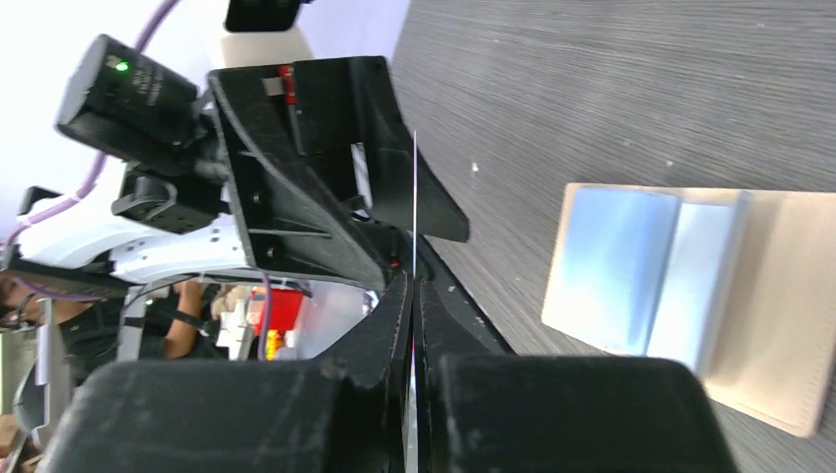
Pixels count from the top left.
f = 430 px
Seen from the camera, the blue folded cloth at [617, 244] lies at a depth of ten inches.
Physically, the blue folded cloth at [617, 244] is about four inches in length.
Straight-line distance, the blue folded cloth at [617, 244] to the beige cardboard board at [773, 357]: four inches.
